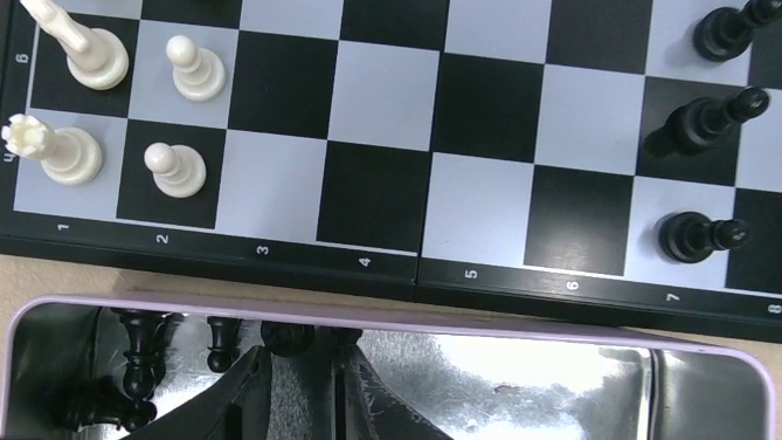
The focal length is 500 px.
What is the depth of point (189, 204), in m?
0.156
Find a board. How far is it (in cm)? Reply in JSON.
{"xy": [419, 137], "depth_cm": 15.5}
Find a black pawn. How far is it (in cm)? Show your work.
Location: (693, 236)
Edge pixels: (704, 215), (704, 259)
Span in the image = 259 - 215 = 44 px
Physical span ≈ 1.3 cm
Distance = focal length · physical span / span in the image = 500 · 1.3 / 44 = 14.8 cm
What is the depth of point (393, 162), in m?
0.155
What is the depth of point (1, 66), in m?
0.156
